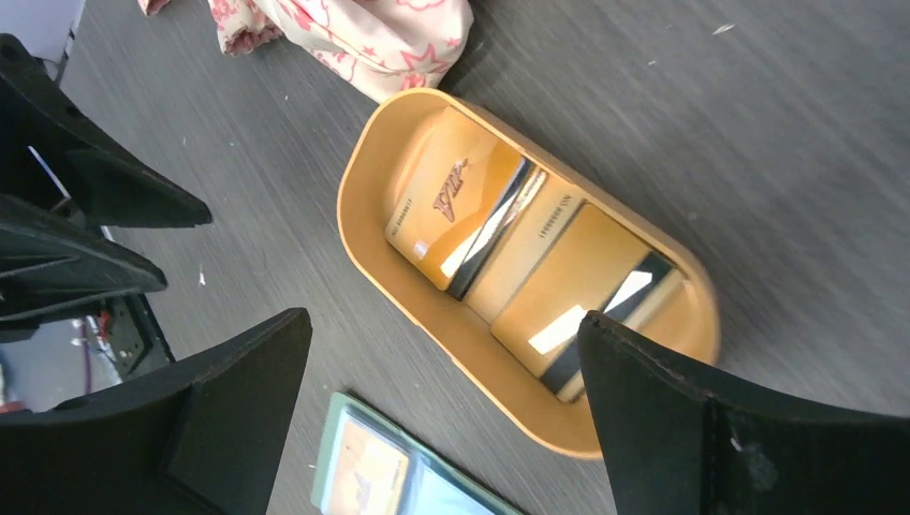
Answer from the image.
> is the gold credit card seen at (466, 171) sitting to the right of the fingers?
Yes.
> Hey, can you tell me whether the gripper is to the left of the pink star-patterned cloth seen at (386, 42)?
No.
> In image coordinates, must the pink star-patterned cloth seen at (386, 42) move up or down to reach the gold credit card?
Down.
